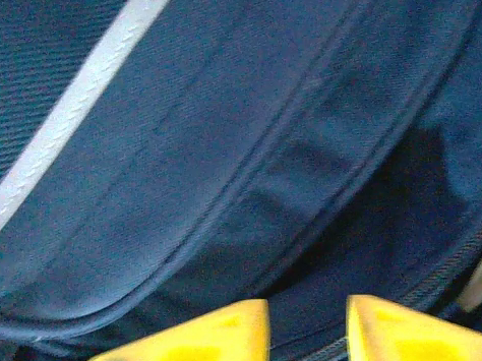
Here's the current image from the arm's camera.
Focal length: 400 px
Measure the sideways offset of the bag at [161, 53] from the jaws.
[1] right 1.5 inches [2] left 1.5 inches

[2]

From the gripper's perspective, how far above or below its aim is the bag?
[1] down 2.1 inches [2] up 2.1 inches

[2]

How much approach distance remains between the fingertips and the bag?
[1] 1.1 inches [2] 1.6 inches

[2]

